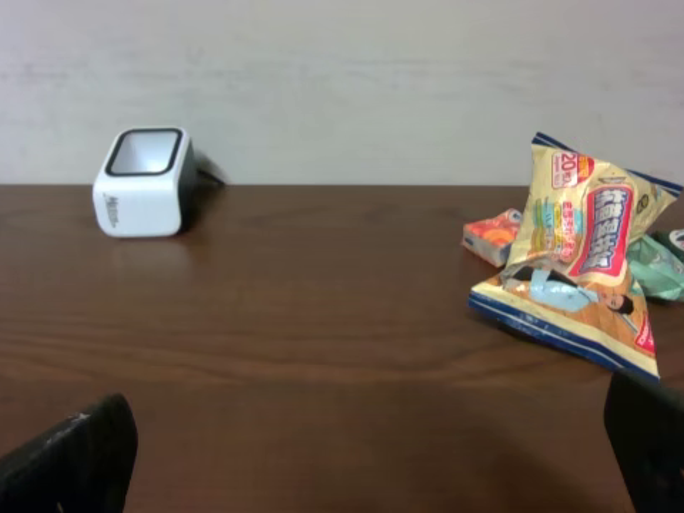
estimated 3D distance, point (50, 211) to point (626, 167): 73 centimetres
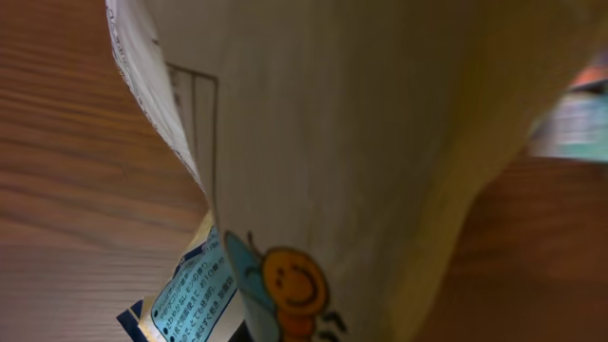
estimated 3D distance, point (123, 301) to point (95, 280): 2 centimetres
